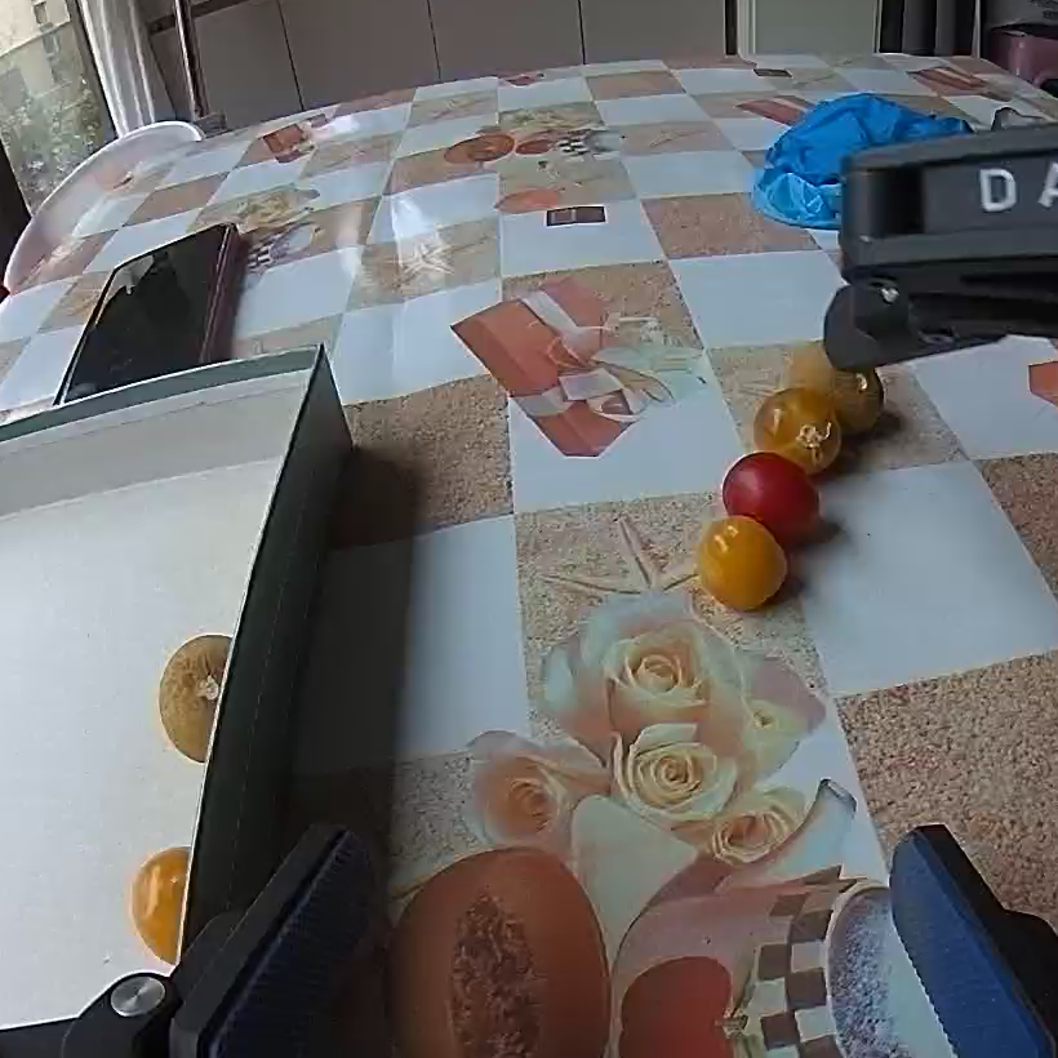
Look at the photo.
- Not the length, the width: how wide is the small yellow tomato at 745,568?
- Looks like 20 mm.
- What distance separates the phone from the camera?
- Looks like 284 mm.
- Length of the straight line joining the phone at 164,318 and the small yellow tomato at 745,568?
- About 279 mm, straight-line.
